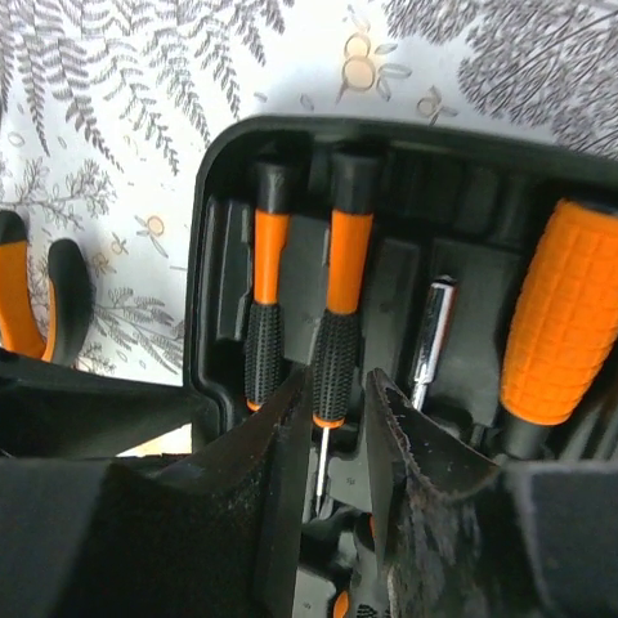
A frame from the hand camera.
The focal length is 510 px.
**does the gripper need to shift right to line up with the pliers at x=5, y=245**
no

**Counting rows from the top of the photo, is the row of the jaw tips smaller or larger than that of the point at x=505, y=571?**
smaller

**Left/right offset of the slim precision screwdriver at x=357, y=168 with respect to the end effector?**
0.2 inches to the right

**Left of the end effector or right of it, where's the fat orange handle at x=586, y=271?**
right

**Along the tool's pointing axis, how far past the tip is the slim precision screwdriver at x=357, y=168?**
1.4 inches

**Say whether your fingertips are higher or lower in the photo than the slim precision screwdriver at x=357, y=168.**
lower

